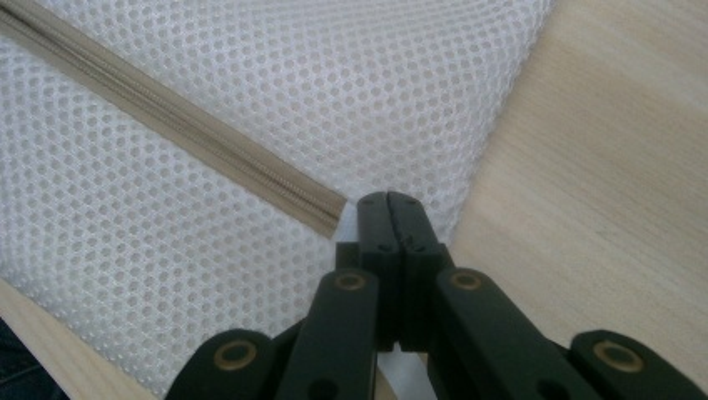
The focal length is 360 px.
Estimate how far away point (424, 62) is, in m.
0.101
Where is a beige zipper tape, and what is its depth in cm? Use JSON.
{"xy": [84, 60], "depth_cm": 11.1}
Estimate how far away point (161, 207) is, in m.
0.098
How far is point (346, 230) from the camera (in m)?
0.094
